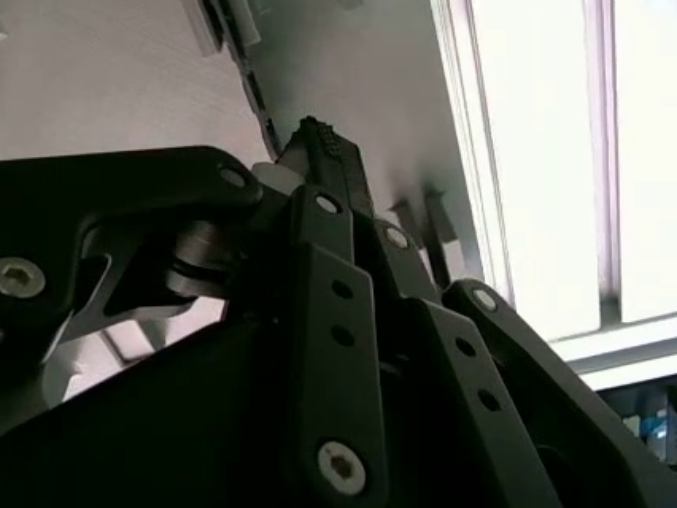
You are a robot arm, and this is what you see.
The point at (329, 359) or the stick seen at (250, 83): which one is farther away from the camera?
A) the point at (329, 359) B) the stick seen at (250, 83)
-> B
What depth would a depth sensor at the camera report for the point at (188, 396)?
A) 4 cm B) 7 cm
-> B
Along the viewing direction, how far away is the point at (345, 426)?
A) 4 cm B) 7 cm C) 2 cm
-> B
the point at (65, 91) or the point at (496, 226) nearer to camera
A) the point at (65, 91) B) the point at (496, 226)
-> A
Tell me how far into the scene the point at (92, 234) sits, measured from the camera.
A) 3 cm B) 5 cm C) 9 cm
-> C
